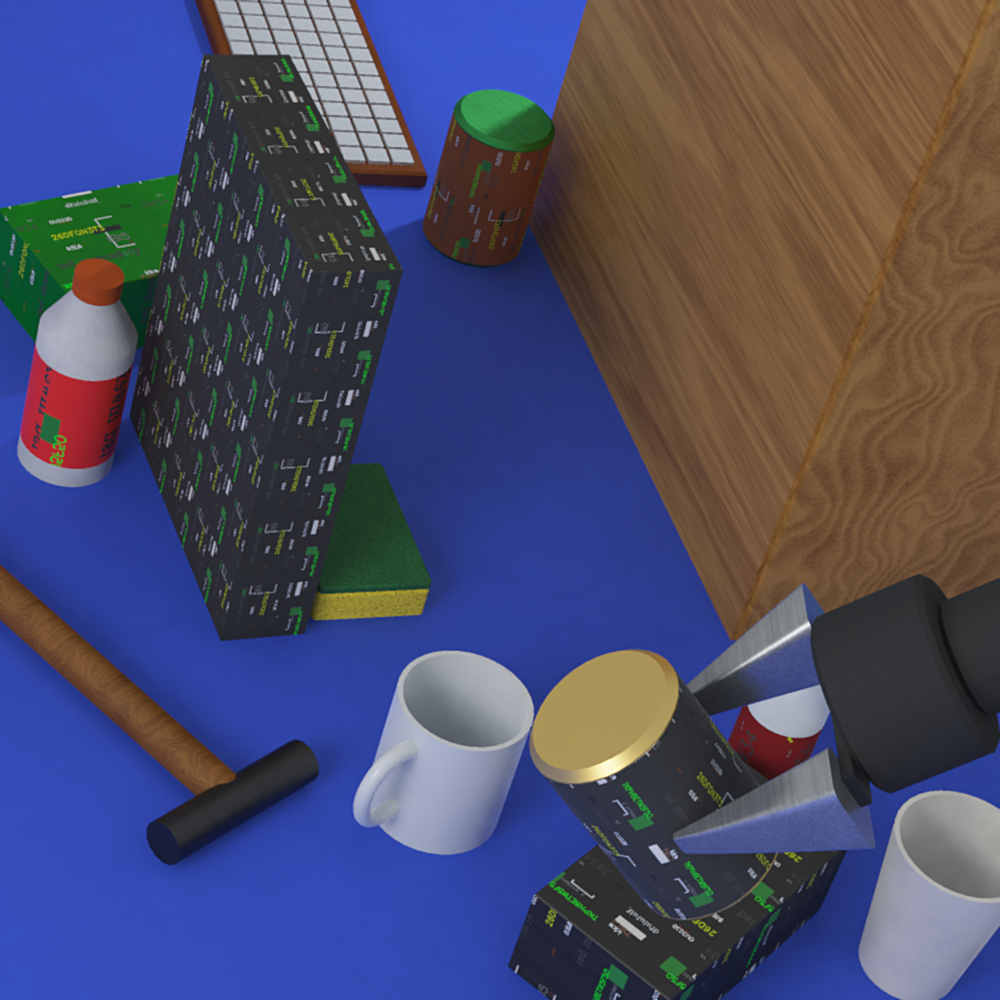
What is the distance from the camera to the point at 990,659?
1.239 m

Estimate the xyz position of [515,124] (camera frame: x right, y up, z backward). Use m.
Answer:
(0.011, 0.265, -2.077)

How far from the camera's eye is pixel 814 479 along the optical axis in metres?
1.795

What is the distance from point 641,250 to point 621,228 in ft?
0.121

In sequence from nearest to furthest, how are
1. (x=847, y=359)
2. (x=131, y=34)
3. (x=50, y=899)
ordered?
(x=50, y=899)
(x=847, y=359)
(x=131, y=34)

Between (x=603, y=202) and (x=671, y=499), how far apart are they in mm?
232

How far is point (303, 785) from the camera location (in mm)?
1683

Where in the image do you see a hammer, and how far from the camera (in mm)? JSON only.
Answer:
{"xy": [160, 735], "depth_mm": 1668}

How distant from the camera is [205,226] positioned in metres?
1.748

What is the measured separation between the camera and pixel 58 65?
7.201 feet

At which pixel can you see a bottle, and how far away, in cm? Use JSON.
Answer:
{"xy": [79, 380], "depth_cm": 178.8}

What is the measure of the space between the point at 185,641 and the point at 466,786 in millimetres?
220

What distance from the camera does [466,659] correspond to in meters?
1.687

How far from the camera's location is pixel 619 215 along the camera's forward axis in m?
2.032

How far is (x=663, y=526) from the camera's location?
1955 mm

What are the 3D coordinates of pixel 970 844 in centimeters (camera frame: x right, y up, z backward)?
(27.0, -19.7, -168.5)

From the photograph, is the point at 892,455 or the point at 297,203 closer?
the point at 297,203

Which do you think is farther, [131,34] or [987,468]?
[131,34]

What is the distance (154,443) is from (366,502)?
14.0 cm
